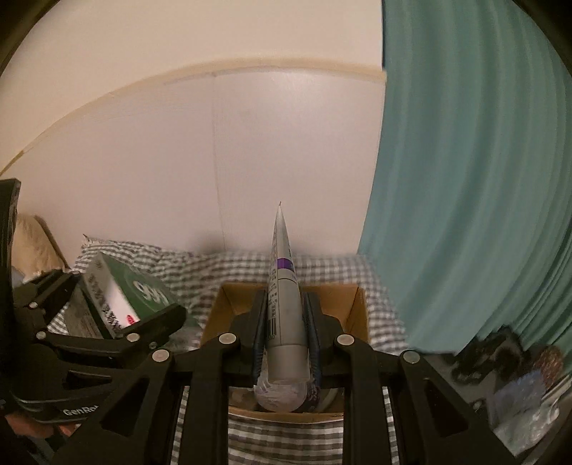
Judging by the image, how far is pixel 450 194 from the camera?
0.460 metres

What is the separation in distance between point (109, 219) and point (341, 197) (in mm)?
591

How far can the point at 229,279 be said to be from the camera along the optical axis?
0.403 m

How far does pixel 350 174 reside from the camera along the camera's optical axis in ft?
1.270

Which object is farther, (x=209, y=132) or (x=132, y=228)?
(x=132, y=228)

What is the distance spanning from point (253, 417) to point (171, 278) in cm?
33.4

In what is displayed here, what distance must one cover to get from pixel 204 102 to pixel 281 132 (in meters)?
0.152

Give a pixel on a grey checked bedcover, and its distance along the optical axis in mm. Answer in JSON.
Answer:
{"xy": [322, 265], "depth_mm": 443}

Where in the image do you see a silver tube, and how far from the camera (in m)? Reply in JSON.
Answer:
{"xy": [284, 304], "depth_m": 0.106}

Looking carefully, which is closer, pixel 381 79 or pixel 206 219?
pixel 381 79

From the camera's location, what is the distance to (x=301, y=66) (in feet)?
0.915

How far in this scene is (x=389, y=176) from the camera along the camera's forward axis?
410mm

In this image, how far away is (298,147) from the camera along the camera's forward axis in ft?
1.197

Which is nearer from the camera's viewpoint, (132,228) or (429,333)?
(132,228)

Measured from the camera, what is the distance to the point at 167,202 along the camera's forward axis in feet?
1.419

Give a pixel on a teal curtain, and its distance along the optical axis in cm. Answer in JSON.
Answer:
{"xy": [465, 179], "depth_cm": 42.3}

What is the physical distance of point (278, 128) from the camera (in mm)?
346

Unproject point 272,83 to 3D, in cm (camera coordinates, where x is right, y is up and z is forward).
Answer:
(-2.0, 26.5, 29.9)

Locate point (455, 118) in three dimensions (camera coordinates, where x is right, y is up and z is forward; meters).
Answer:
(0.401, 0.291, 0.343)

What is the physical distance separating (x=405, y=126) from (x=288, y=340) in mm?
457
